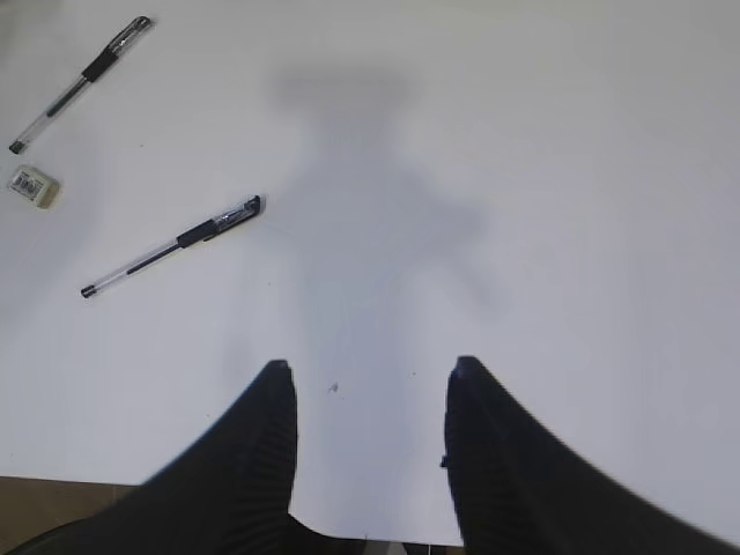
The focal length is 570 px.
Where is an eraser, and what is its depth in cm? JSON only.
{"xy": [32, 185], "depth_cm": 44.1}
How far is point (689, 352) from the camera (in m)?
0.368
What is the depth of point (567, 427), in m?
0.372
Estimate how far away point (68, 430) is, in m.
0.422
